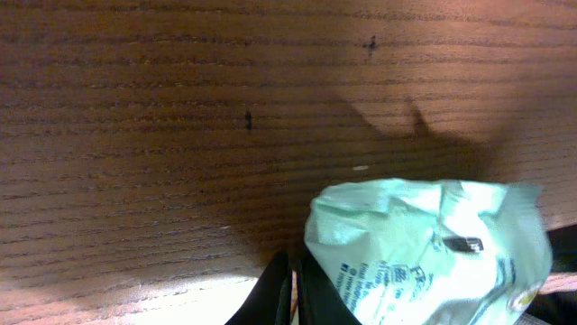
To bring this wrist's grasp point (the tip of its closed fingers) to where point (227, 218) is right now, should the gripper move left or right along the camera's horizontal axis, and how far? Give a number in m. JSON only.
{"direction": "left", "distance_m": 0.017}

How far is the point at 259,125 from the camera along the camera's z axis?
0.251 feet

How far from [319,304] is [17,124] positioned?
7.3 centimetres

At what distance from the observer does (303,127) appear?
8.1 centimetres

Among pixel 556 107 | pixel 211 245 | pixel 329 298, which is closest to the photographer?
pixel 329 298

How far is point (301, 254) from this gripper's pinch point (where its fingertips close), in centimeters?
0.6

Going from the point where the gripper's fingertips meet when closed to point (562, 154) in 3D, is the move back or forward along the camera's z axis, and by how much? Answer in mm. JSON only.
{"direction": "forward", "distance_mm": 28}

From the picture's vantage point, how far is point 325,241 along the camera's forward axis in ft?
0.284

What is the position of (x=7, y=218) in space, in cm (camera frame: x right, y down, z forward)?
(-6.4, 1.3, 6.6)

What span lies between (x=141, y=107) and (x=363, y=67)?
57mm

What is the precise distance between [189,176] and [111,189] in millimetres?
18

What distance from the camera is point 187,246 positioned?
0.272 feet

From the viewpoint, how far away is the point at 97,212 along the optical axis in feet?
0.235

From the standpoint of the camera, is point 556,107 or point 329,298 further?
point 556,107

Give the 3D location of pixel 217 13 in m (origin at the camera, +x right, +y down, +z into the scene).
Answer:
(-0.016, -0.033, 0.064)

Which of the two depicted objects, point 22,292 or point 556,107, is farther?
point 556,107

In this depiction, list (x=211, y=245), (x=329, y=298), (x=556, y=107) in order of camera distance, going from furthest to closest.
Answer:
(x=556, y=107)
(x=211, y=245)
(x=329, y=298)

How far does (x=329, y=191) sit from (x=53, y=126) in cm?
7.0

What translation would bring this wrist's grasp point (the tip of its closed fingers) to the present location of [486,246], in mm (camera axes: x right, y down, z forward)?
(67, -5, 2)

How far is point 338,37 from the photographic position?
2.93 inches

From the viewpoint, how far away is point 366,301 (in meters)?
0.091

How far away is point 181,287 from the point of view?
87 mm

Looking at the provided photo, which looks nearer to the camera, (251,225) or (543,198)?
(251,225)

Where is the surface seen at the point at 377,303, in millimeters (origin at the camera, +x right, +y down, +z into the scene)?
(27, 44, 91)

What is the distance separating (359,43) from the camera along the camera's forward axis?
77mm

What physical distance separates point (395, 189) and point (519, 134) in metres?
0.059
